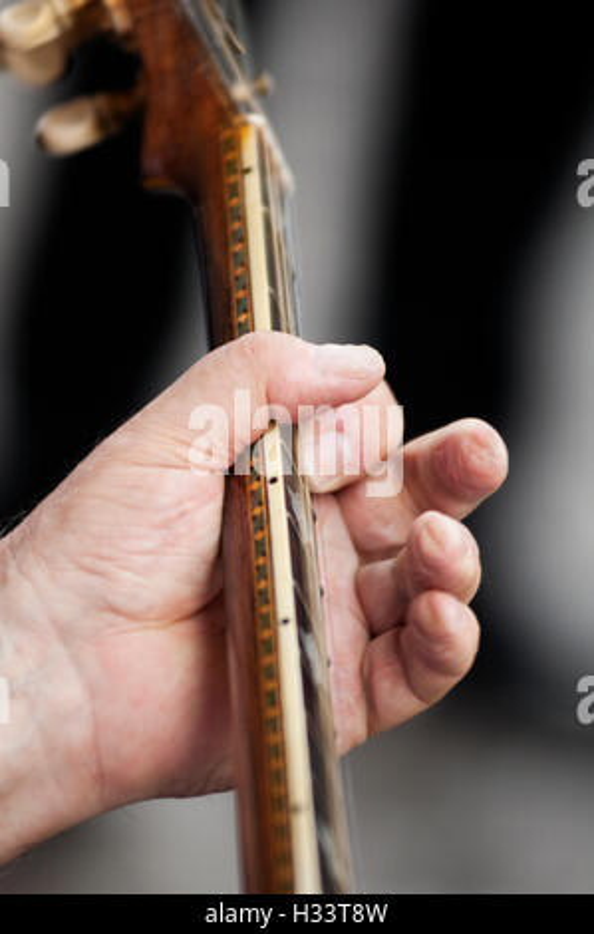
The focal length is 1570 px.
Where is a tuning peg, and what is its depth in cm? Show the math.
Position in the image: (86, 122)
Opposite edges: (38, 142), (144, 96)
Apparent span = √((144 − 38)² + (142 − 96)²) = 116 px
Real span ≈ 3.0 cm
Distance = focal length × real span ÷ apparent span = 1570 × 3.0 ÷ 116 = 40.6 cm
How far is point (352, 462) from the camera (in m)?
0.421
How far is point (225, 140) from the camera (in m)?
0.398
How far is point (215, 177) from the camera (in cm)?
39.3
